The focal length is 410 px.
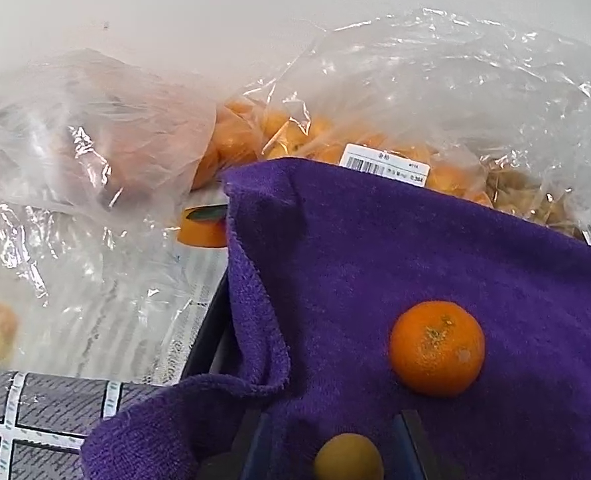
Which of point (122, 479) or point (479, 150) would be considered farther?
point (479, 150)

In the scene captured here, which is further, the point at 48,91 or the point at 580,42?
the point at 580,42

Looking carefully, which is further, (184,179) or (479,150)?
(479,150)

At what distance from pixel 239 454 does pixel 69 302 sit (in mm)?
128

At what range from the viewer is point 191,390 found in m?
0.106

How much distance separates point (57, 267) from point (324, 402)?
5.49 inches

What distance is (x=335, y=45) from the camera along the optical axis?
263 mm

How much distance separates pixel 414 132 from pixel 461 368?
19.8cm

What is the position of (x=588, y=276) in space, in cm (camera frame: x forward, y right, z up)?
(22.4, 19.7, -1.6)

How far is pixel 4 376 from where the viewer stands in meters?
0.129

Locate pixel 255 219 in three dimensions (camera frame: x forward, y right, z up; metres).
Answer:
(0.173, -0.017, 0.009)

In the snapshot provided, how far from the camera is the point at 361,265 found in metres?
0.217

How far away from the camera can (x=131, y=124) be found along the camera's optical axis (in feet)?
0.704

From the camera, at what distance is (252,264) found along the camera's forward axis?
0.490ft

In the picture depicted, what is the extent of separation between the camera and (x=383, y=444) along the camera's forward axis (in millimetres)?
135

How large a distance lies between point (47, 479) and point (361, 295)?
164 millimetres

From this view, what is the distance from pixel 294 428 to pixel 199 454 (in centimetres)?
4.7

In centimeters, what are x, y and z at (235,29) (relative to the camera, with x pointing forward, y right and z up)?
(31.0, -5.3, 18.0)

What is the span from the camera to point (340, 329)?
179mm

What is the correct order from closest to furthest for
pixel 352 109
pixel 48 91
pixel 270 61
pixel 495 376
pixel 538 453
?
pixel 538 453, pixel 495 376, pixel 48 91, pixel 352 109, pixel 270 61

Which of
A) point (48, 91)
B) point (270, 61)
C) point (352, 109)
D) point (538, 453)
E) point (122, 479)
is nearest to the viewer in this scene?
point (122, 479)

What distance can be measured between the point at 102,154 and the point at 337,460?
0.593ft

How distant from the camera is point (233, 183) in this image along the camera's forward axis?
20.9cm
